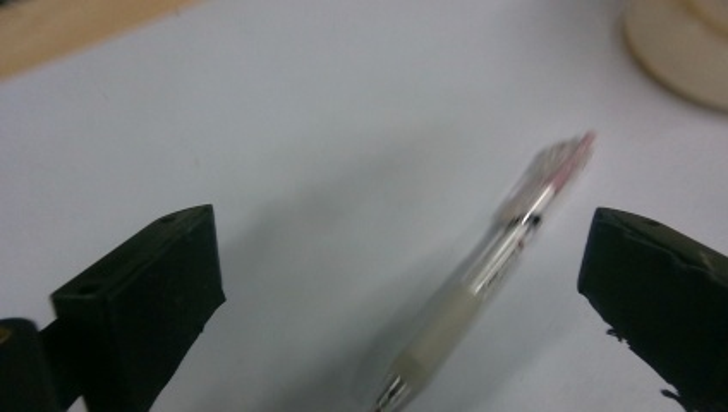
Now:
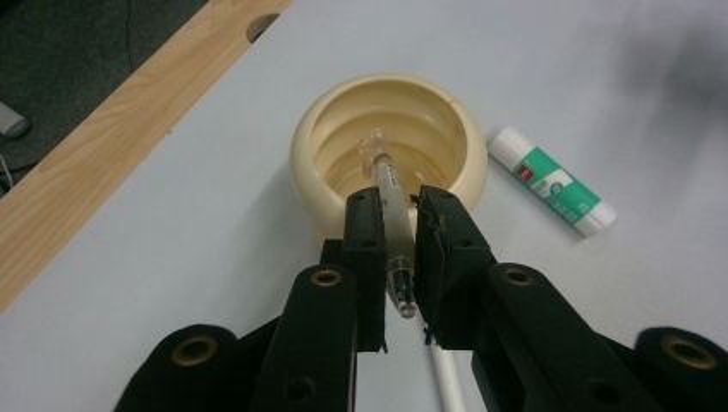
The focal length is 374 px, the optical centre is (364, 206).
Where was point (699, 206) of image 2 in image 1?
out of view
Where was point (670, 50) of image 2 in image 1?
out of view
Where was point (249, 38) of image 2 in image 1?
out of view
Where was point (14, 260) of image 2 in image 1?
out of view
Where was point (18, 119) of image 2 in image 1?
out of view
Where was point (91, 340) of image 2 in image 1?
[309, 45]
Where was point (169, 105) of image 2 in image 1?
out of view
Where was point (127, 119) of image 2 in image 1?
out of view
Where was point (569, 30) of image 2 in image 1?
out of view
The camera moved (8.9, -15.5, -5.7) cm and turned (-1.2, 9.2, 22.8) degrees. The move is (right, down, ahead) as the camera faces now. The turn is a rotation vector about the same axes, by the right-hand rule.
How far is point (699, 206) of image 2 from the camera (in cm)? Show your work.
Match in image 1: out of view, so can't triangulate
Estimated depth: about 27.3 cm
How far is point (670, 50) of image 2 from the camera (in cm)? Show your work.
Match in image 1: out of view, so can't triangulate
Estimated depth: about 33.2 cm
